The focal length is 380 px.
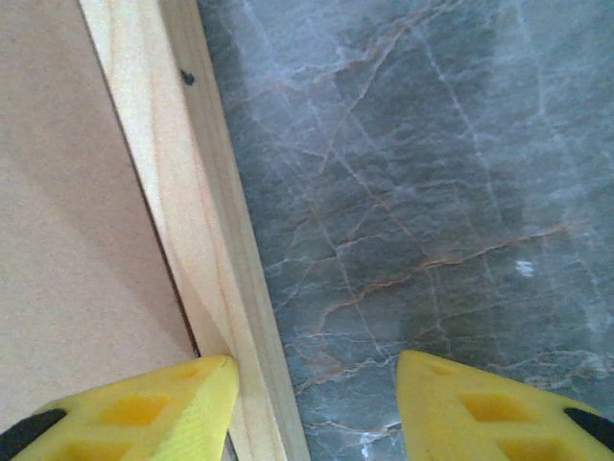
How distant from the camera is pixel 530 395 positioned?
0.07 meters

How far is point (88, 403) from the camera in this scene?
66mm

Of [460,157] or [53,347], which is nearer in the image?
[460,157]

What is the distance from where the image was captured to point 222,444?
8.9 cm

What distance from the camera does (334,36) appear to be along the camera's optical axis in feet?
0.23

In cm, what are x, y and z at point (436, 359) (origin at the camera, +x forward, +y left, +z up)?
(8.3, -2.8, -3.0)

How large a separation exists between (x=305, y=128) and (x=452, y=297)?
5.1 centimetres

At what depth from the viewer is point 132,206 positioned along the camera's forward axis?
0.09 meters

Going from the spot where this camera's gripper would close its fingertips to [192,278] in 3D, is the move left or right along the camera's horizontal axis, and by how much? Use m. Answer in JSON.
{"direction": "left", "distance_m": 0.027}

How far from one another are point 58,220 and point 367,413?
0.10 metres

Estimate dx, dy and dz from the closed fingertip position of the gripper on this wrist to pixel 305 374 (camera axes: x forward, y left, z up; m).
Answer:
(0.013, 0.002, -0.007)

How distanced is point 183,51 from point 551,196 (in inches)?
3.01

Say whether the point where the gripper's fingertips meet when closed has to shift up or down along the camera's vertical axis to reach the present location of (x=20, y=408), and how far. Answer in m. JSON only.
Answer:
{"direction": "down", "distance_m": 0.029}

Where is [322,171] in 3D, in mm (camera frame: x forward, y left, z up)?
(82, -3, 12)

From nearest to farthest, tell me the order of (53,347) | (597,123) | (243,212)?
1. (597,123)
2. (243,212)
3. (53,347)

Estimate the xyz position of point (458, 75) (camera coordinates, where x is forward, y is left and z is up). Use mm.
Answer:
(69, -27, 28)

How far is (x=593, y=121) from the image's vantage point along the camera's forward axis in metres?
0.07

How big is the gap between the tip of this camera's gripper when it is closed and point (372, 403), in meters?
0.03

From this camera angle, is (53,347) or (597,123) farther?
(53,347)

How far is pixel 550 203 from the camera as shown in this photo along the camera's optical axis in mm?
74

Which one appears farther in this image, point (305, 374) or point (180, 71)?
point (305, 374)

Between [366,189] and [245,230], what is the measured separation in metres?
0.03

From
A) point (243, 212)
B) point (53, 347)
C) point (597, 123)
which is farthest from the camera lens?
point (53, 347)

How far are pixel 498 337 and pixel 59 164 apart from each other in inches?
4.54

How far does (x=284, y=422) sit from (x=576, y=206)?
8.7cm

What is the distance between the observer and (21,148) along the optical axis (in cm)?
9.3

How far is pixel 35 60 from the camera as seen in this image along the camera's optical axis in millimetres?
85
